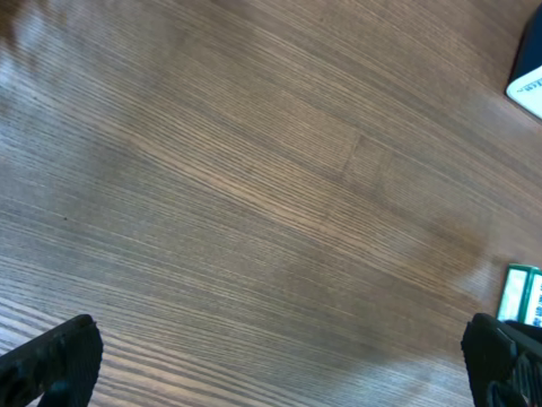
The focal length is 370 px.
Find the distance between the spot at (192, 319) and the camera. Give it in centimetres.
27.4

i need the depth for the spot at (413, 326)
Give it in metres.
0.330

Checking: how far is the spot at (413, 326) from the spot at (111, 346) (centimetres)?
25.3

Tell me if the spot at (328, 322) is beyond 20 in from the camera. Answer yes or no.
No

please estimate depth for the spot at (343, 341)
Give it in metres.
0.309

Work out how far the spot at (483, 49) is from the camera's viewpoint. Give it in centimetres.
36.9

